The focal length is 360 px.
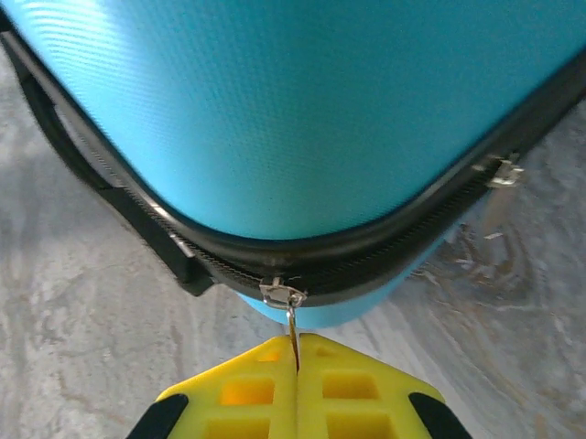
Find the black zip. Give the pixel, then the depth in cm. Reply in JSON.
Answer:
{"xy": [394, 233], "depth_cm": 8.7}

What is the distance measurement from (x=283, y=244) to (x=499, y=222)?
181mm

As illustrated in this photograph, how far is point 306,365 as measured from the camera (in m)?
0.074

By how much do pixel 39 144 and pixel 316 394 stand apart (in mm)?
301

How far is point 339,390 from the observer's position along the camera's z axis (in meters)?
0.072

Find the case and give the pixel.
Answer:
(302, 110)

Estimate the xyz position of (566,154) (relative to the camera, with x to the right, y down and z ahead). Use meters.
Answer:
(0.185, -0.045, 0.241)

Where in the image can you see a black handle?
(128, 206)

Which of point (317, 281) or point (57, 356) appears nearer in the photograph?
point (317, 281)

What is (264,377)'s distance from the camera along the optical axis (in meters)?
0.071

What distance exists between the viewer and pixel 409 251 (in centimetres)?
9.1

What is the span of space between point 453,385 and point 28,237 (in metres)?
0.264

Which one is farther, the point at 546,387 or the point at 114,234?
the point at 114,234

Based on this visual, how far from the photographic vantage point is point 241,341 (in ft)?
0.616

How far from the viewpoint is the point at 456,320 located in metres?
0.188

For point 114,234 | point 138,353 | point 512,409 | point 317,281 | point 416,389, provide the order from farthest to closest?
point 114,234
point 138,353
point 512,409
point 317,281
point 416,389

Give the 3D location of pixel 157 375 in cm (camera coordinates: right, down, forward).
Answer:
(-7.0, 7.9, 18.1)

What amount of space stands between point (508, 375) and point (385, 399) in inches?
5.87

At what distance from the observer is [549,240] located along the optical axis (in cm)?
20.9

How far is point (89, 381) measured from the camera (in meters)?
0.181
